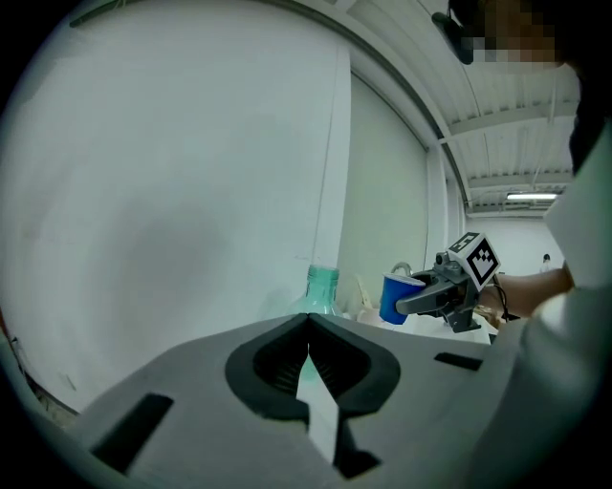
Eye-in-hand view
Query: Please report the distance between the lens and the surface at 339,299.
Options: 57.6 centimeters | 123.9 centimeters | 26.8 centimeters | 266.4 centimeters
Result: 57.6 centimeters
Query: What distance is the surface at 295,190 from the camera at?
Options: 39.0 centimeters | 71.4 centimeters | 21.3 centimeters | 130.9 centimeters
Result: 39.0 centimeters
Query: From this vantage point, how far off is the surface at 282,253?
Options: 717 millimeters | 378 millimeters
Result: 378 millimeters
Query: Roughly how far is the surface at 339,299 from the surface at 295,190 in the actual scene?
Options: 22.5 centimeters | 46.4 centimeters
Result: 46.4 centimeters
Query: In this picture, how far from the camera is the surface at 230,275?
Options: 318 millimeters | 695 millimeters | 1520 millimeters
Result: 318 millimeters
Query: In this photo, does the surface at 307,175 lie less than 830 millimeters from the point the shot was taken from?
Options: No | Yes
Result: Yes
